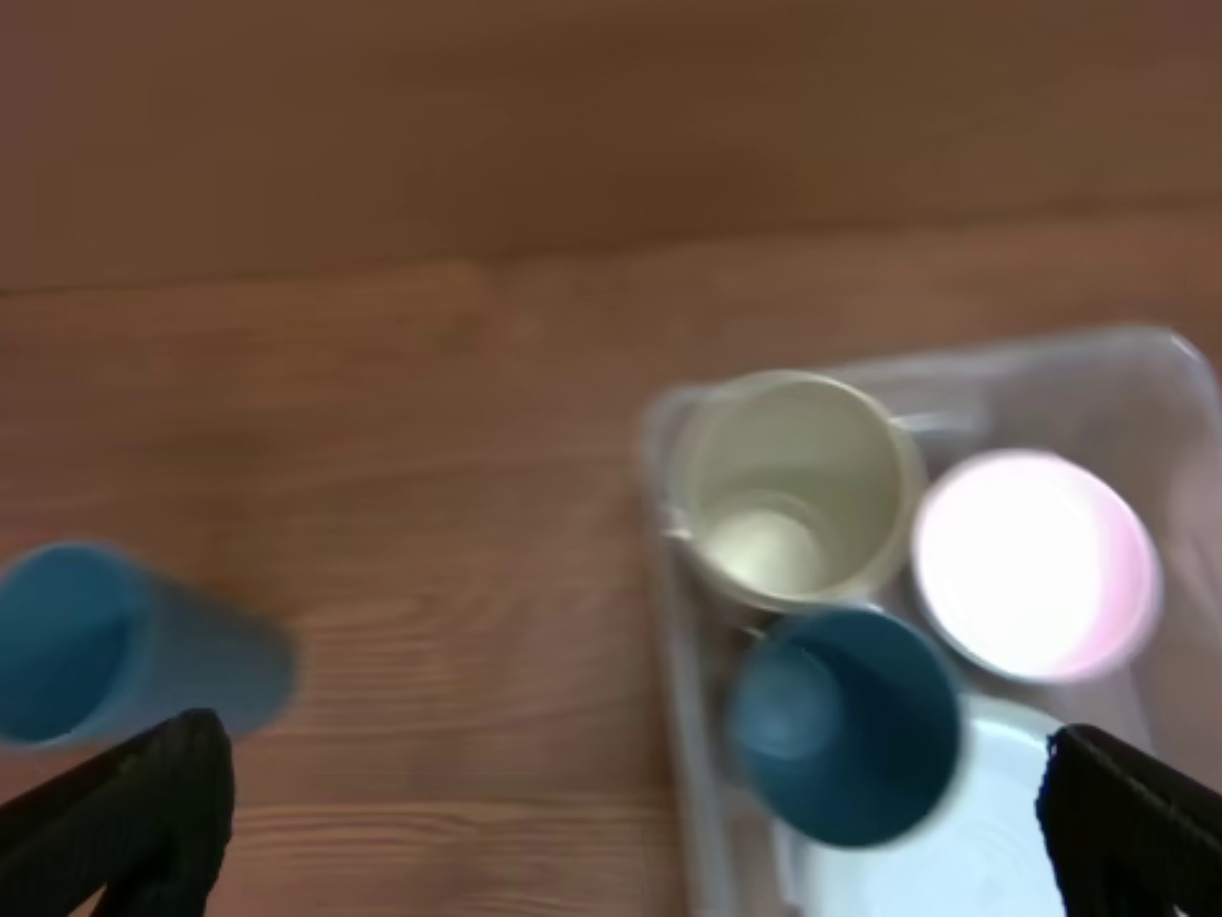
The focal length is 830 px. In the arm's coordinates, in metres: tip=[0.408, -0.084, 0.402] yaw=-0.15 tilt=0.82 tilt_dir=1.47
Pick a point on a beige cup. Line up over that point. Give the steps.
Beige cup: pixel (798, 469)
Where the gripper would land: (679, 769)
Gap right in the picture ≈ 0.062 m
Gap up in the picture ≈ 0.143 m
Picture right, in the arm's axes = (cos(yaw), sin(yaw)) = (cos(-0.15), sin(-0.15)) = (0.989, -0.149)
Picture up, in the arm's axes = (-sin(yaw), cos(yaw)) = (0.149, 0.989)
Move = gap right × picture right + gap up × picture up = 0.062 × (0.989, -0.149) + 0.143 × (0.149, 0.989) = (0.083, 0.132) m
New position = tip + move = (0.408, -0.084) + (0.083, 0.132) = (0.491, 0.048) m
Distance to move = √(0.083² + 0.132²) = 0.156 m
Lined up already (within 0.02 m)? 0.156 ≥ 0.02, so no
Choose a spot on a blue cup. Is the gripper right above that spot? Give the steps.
Blue cup: pixel (100, 648)
Where the gripper would land: (679, 769)
Gap right in the picture ≈ -0.301 m
Gap up in the picture ≈ 0.055 m
Picture right, in the arm's axes = (cos(yaw), sin(yaw)) = (cos(-0.15), sin(-0.15)) = (0.989, -0.149)
Picture up, in the arm's axes = (-sin(yaw), cos(yaw)) = (0.149, 0.989)
Move = gap right × picture right + gap up × picture up = -0.301 × (0.989, -0.149) + 0.055 × (0.149, 0.989) = (-0.289, 0.099) m
New position = tip + move = (0.408, -0.084) + (-0.289, 0.099) = (0.119, 0.015) m
Distance to move = √((-0.289)² + 0.099²) = 0.305 m
Lined up (within 0.02 m)? 0.305 ≥ 0.02, so no
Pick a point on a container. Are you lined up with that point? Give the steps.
Container: pixel (1103, 396)
Where the gripper would land: (679, 769)
Gap right in the picture ≈ 0.221 m
Gap up in the picture ≈ 0.181 m
Picture right, in the arm's axes = (cos(yaw), sin(yaw)) = (cos(-0.15), sin(-0.15)) = (0.989, -0.149)
Picture up, in the arm's axes = (-sin(yaw), cos(yaw)) = (0.149, 0.989)
Move = gap right × picture right + gap up × picture up = 0.221 × (0.989, -0.149) + 0.181 × (0.149, 0.989) = (0.246, 0.146) m
New position = tip + move = (0.408, -0.084) + (0.246, 0.146) = (0.654, 0.062) m
Distance to move = √(0.246² + 0.146²) = 0.286 m
Lined up (within 0.02 m)? 0.286 ≥ 0.02, so no
